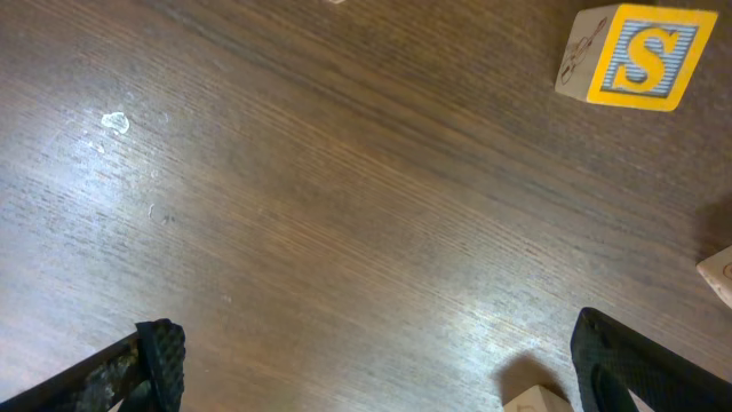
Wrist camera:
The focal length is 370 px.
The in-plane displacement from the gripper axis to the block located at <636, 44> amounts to 87 mm to the right and 67 mm up.
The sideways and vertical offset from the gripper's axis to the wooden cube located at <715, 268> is 164 mm to the right and 29 mm down.
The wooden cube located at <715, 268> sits 181 mm from the gripper's fingertips.
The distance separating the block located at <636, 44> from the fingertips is 124 mm.
